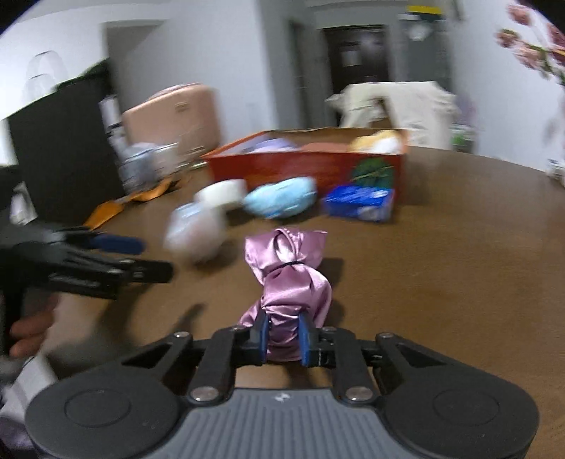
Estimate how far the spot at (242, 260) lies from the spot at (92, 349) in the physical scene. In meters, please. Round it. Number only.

0.18

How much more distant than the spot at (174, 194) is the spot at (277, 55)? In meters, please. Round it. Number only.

1.95

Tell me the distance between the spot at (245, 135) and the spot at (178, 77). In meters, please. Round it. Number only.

1.31

